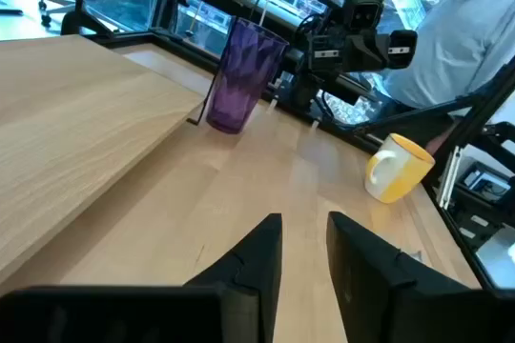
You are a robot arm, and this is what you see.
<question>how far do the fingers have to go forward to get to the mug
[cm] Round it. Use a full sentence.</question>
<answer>Depth-wise, along the approach, the mug lies in front of the fingers by 38 cm.</answer>
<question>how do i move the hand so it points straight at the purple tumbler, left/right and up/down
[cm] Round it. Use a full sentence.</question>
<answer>The end effector points straight at the purple tumbler after shifting 5 cm to the left and 6 cm up.</answer>
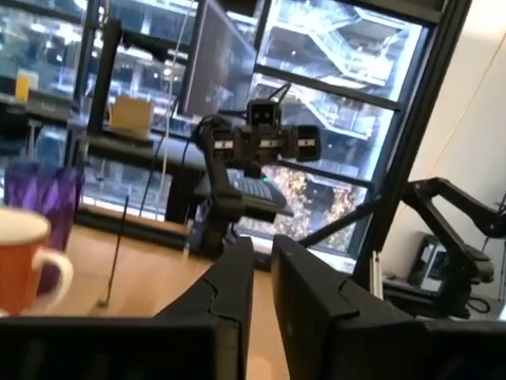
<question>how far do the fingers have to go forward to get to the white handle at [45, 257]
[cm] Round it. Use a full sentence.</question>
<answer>Depth-wise, along the approach, the white handle at [45, 257] lies in front of the fingers by 20 cm.</answer>
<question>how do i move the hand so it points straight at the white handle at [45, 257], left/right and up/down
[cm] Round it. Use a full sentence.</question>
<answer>The end effector points straight at the white handle at [45, 257] after shifting 19 cm to the left and 12 cm down.</answer>
